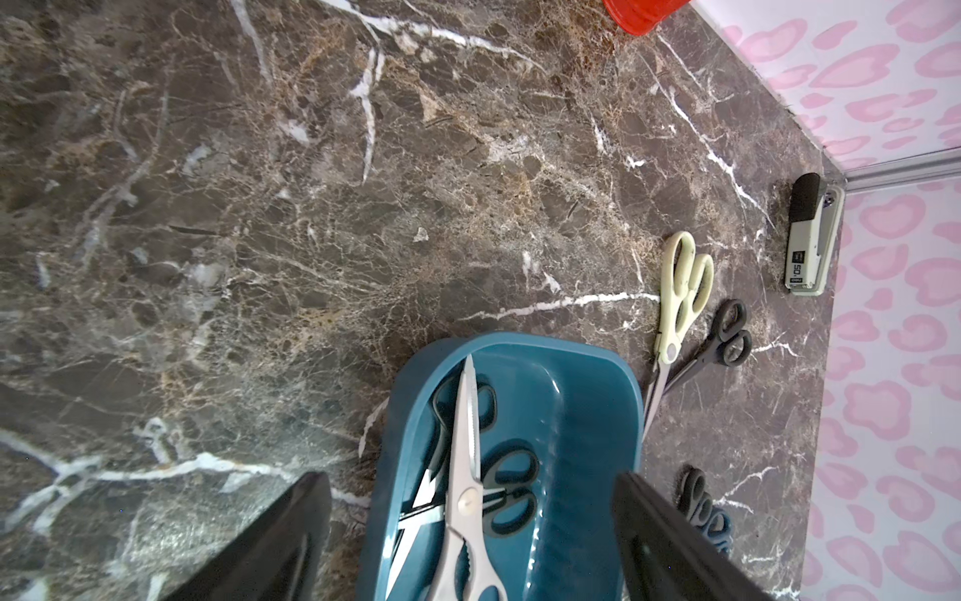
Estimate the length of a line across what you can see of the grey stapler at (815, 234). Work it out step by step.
Real span ≈ 6.1 cm
Edges: (789, 231), (836, 238)
Span in the image = √((836 − 789)² + (238 − 231)²) = 48 px
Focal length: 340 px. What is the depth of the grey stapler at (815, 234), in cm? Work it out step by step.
Depth = focal length × real span ÷ span in the image = 340 × 6.1 ÷ 48 = 43.2 cm
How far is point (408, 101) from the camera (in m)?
0.204
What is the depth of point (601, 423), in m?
0.237
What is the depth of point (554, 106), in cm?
25.8
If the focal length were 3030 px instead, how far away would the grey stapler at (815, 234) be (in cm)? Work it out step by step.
Depth = focal length × real span ÷ span in the image = 3030 × 6.1 ÷ 48 = 385.1 cm
